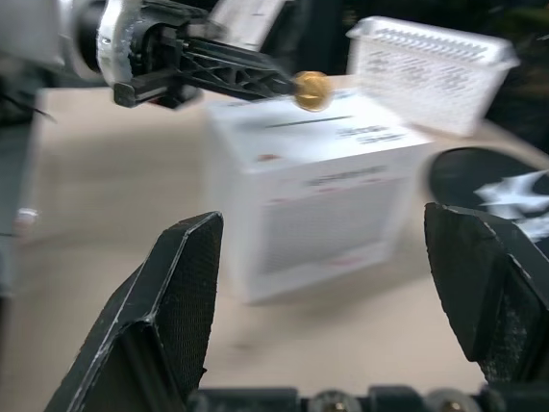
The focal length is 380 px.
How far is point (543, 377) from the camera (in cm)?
6.2
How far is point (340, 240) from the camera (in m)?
0.338
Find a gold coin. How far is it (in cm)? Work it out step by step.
Position in the image: (312, 91)
Endpoints: (313, 71), (313, 111)
Span in pixels = 111 − 71 = 40 px
Actual span ≈ 2.8 cm
Depth = focal length × actual span ÷ span in pixels = 380 × 2.8 ÷ 40 = 26.6 cm
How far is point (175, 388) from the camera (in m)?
0.066
